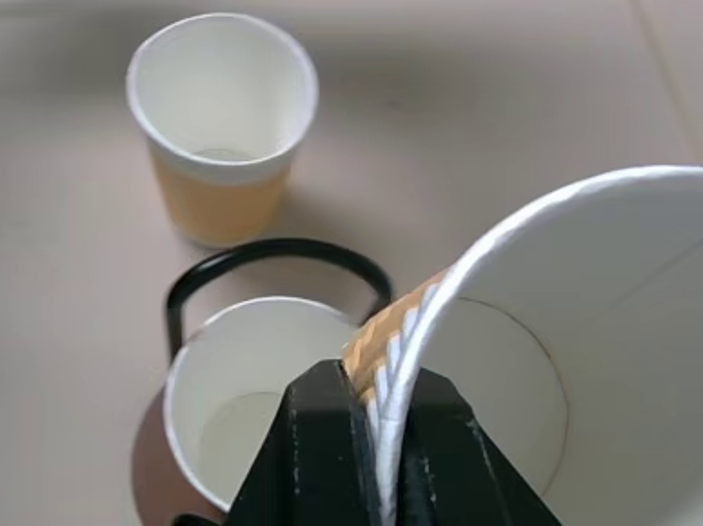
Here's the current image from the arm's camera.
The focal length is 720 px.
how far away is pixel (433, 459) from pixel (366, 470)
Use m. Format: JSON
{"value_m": 0.006}

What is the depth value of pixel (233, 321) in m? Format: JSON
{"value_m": 0.233}

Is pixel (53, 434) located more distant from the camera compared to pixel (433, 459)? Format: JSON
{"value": true}

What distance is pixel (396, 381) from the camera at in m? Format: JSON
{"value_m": 0.072}

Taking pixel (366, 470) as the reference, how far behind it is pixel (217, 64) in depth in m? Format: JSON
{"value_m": 0.243}

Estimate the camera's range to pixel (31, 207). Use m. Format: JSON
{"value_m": 0.331}

